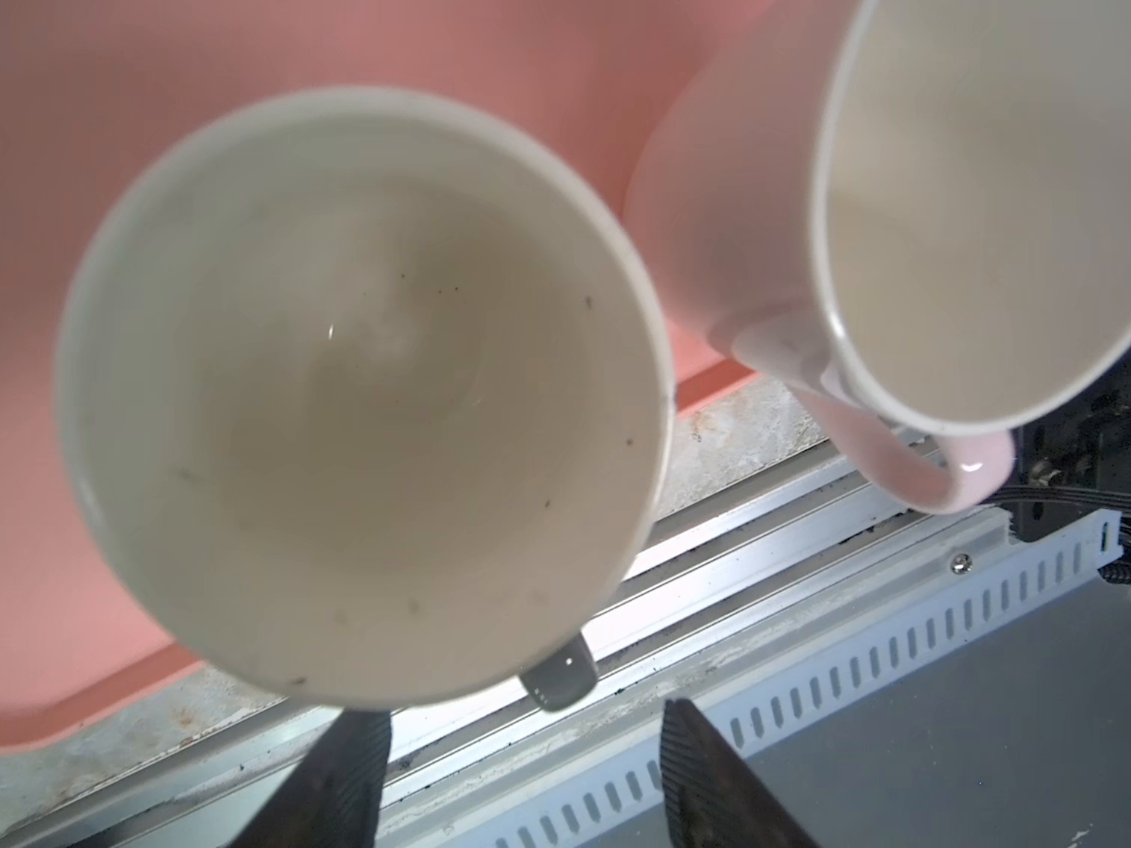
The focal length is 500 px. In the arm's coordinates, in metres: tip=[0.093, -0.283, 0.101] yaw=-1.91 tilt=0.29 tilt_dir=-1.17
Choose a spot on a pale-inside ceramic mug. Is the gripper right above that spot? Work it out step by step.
Pale-inside ceramic mug: at (368, 370)
Spot straight below the gripper: (465, 502)
Offset right in the picture ≈ -0.028 m
Offset up in the picture ≈ 0.050 m
Picture right, in the arm's axes = (cos(yaw), sin(yaw)) = (cos(-1.91), sin(-1.91)) = (-0.333, -0.943)
Picture up, in the arm's axes = (-sin(yaw), cos(yaw)) = (0.943, -0.333)
Move = offset right × picture right + offset up × picture up = -0.028 × (-0.333, -0.943) + 0.050 × (0.943, -0.333) = (0.056, 0.010) m
Target = tip + move = (0.093, -0.283) + (0.056, 0.010) = (0.149, -0.273) m
Length of the move = √(0.056² + 0.010²) = 0.057 m
Lined up (within 0.02 m)? 0.057 ≥ 0.02, so no
